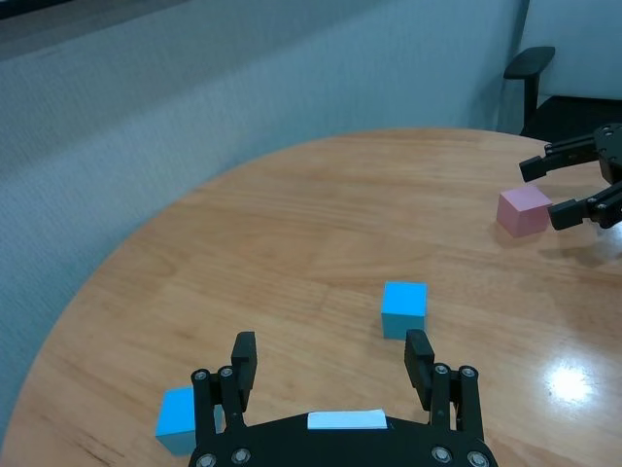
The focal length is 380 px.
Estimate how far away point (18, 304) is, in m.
0.42
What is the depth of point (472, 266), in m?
0.32
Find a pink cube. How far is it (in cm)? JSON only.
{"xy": [521, 211], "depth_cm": 31.7}
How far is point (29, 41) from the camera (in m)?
0.35
